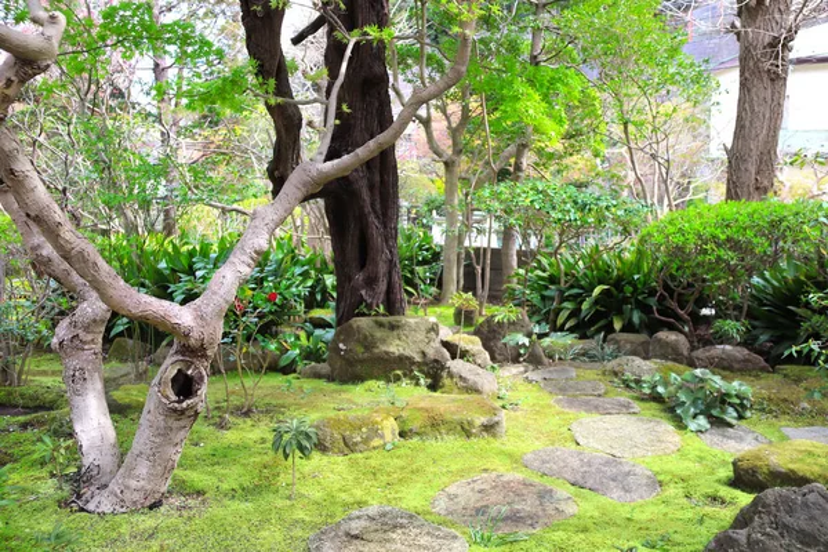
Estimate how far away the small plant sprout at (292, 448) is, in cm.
297.7
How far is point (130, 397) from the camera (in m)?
4.070
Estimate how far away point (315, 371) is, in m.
5.537
